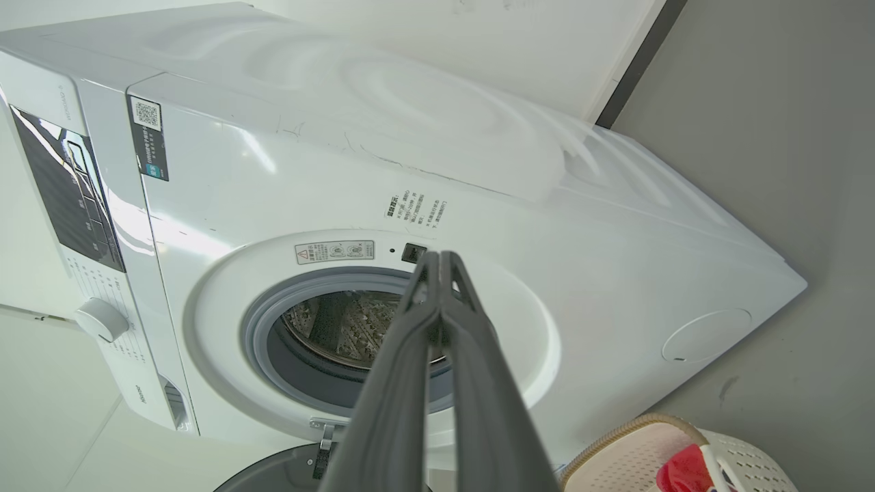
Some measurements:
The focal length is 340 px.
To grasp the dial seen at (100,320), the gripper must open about 5.4cm.
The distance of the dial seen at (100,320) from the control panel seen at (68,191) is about 16.6cm.
